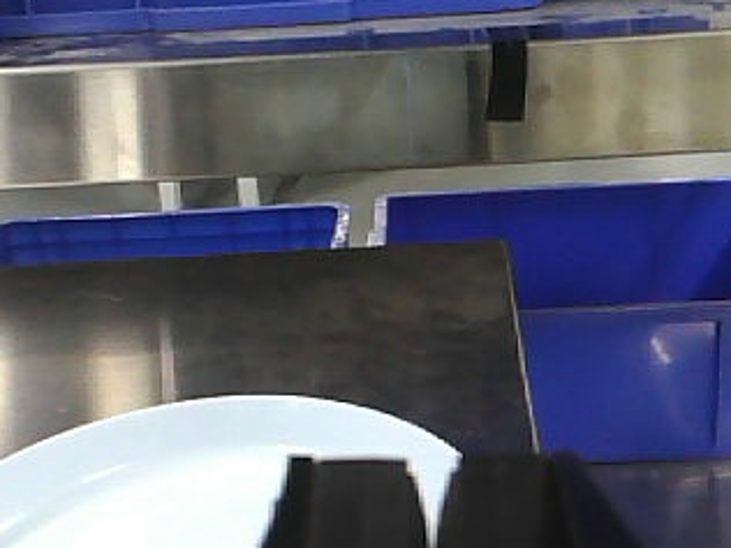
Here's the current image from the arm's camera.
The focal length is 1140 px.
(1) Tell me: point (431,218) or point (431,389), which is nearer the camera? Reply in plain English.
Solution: Point (431,389) sits closer.
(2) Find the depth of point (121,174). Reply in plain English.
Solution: Point (121,174) sits about 55.6 cm away.
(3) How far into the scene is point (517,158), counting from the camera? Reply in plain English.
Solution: I'd estimate 55.0 cm.
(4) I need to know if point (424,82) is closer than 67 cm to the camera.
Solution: yes
